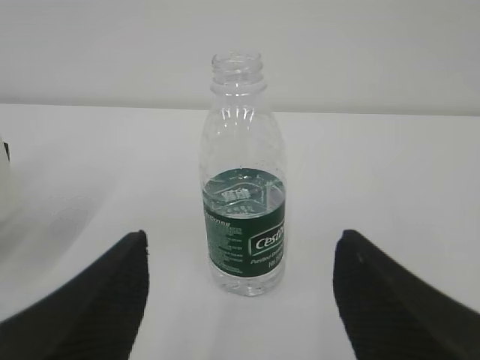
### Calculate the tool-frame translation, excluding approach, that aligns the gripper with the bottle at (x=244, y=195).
0.6 centimeters to the right and 4.7 centimeters down

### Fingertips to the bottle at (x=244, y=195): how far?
about 12.8 centimeters

